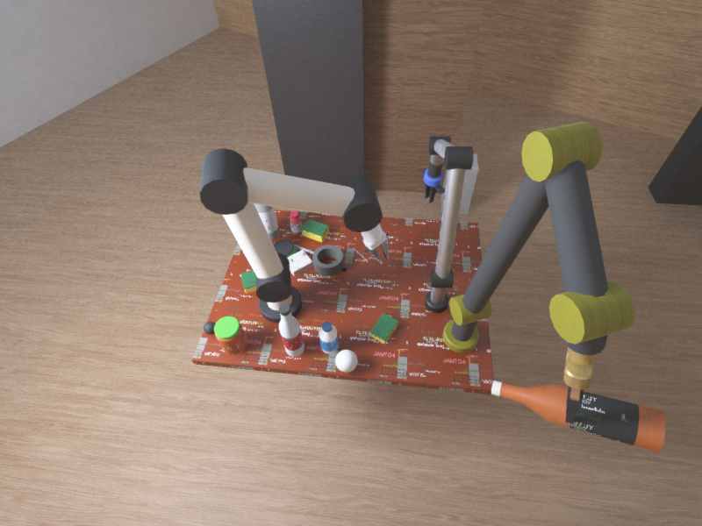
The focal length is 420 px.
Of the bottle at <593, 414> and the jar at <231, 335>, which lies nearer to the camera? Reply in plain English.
Comparing how far the bottle at <593, 414> and the jar at <231, 335> are from the camera, the nearer is the bottle.
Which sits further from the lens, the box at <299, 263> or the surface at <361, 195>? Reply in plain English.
Measured from the camera, the farther of the surface at <361, 195> and the box at <299, 263> is the box at <299, 263>.
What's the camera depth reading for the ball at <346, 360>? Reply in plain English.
The camera sees the ball at <346, 360> at a depth of 4.1 ft.
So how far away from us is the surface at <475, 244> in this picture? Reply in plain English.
From the viewpoint of this photo, the surface at <475, 244> is 5.3 ft away.
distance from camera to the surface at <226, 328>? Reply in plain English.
The camera is separated from the surface at <226, 328> by 4.2 ft.
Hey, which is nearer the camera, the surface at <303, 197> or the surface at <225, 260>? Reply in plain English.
Between the surface at <303, 197> and the surface at <225, 260>, the lens is nearest to the surface at <303, 197>.
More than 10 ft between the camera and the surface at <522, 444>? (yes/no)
No.
